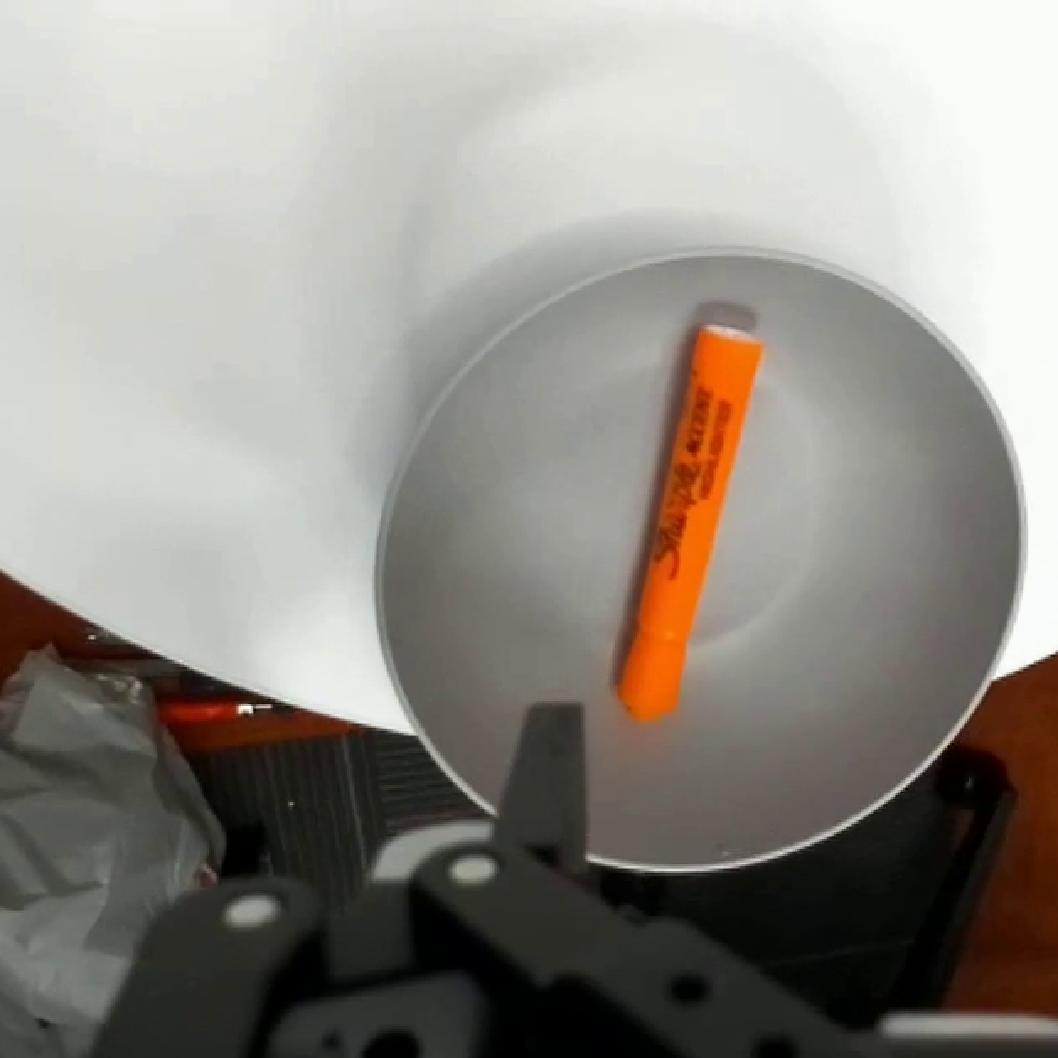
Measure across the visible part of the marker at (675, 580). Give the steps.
Actual size ≈ 12.0 cm
Edges: (645, 720), (732, 329)
Size in the image = √((732 − 645)² + (720 − 329)²) = 401 px
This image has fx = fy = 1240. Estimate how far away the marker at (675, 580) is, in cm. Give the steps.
Depth = focal length × actual size / size in the image = 1240 × 12.0 / 401 = 37.1 cm
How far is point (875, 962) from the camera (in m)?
1.501
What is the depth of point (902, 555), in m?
0.376
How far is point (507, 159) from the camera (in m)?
0.331
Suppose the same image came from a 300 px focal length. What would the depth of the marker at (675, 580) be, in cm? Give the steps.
Depth = focal length × actual size / size in the image = 300 × 12.0 / 401 = 9.0 cm
